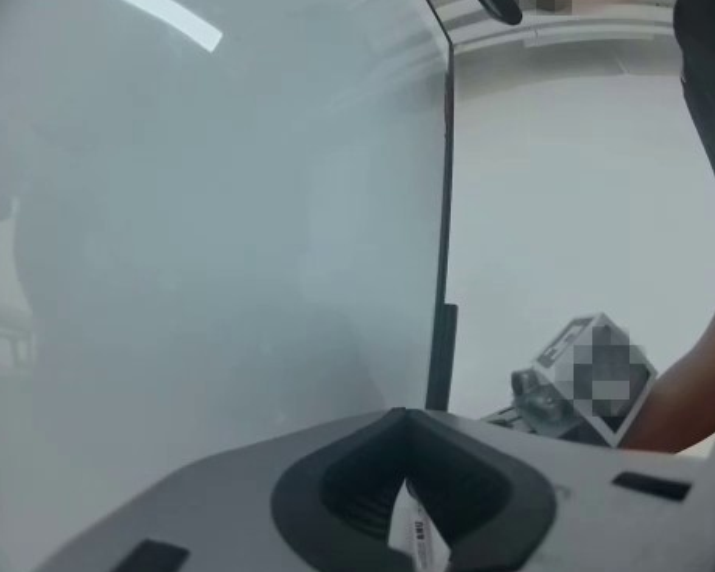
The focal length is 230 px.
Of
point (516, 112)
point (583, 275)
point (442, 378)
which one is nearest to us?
point (442, 378)

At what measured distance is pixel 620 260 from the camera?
0.540 m

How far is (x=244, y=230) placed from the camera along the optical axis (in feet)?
0.376

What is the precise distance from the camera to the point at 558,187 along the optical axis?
0.745 m

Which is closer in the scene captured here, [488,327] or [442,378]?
[442,378]

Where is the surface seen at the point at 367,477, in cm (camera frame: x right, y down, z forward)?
(0.1, 7.0, 7.1)

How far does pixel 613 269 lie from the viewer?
0.556m

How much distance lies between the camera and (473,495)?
5.3cm

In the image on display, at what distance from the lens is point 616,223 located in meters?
0.567

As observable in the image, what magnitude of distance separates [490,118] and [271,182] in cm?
148.2

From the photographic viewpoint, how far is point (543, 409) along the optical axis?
11.9 centimetres

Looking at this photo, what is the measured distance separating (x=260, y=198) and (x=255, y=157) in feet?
0.072

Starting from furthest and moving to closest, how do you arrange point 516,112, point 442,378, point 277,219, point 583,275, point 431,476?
1. point 516,112
2. point 583,275
3. point 442,378
4. point 277,219
5. point 431,476

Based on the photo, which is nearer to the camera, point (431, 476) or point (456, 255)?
point (431, 476)

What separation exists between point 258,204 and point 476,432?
14.4cm

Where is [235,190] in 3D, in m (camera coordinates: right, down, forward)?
(-0.061, -0.046, 0.109)

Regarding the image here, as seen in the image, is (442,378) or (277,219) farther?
(442,378)

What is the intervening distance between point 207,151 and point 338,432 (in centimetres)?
13.5

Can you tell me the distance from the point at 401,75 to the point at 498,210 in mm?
905

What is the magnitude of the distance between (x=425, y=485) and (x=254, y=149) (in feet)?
0.594

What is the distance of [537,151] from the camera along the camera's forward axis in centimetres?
83.0

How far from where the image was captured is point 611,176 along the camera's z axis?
23.24 inches

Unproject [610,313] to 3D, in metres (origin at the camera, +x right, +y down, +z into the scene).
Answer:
(0.892, 0.093, 0.541)
